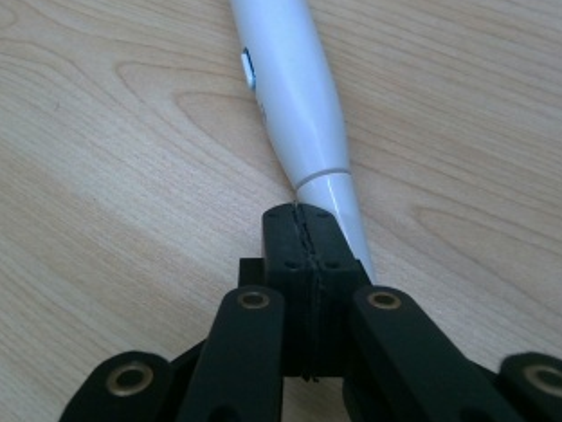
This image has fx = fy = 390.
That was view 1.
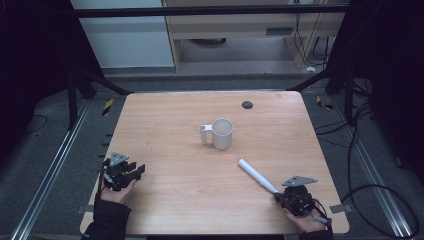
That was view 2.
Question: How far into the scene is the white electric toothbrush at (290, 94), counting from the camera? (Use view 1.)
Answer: 0.117 m

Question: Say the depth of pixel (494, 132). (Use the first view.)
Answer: 0.128 m

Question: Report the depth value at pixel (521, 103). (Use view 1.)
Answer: 0.131 m

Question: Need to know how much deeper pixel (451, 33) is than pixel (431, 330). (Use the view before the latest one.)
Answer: 0.078 m

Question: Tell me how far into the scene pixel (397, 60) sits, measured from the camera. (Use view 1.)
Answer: 0.139 m

